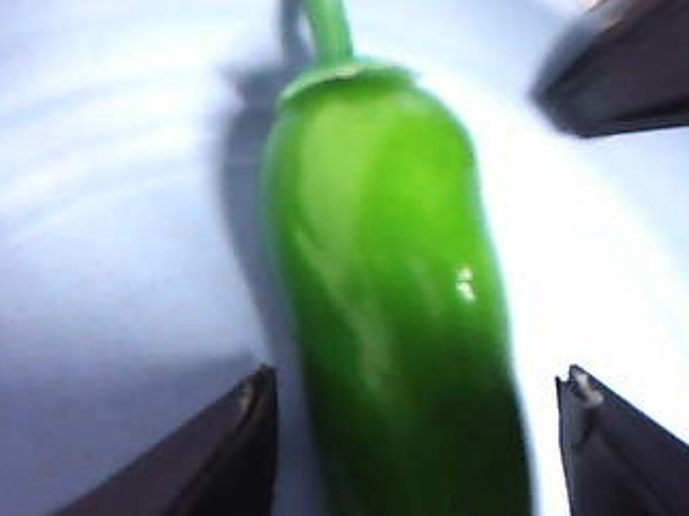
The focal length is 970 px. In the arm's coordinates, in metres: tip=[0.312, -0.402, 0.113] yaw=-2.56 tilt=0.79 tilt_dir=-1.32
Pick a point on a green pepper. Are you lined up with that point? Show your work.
Green pepper: pixel (384, 255)
Spot straight below the gripper: (420, 401)
Error right in the image ~ -0.007 m
Error up in the image ~ 0.019 m
Image right, in the arm's axes = (cos(yaw), sin(yaw)) = (cos(-2.56), sin(-2.56)) = (-0.836, -0.549)
Image up, in the arm's axes = (-sin(yaw), cos(yaw)) = (0.549, -0.836)
Move = error right * image right + error up * image up = -0.007 * (-0.836, -0.549) + 0.019 * (0.549, -0.836) = (0.016, -0.012) m
Goal = tip + move = (0.312, -0.402) + (0.016, -0.012) = (0.328, -0.414) m
Length of the move = sqrt(0.016**2 + (-0.012)**2) = 0.02000 m
Lined up (within 0.02 m)? 0.02000 >= 0.02, so no
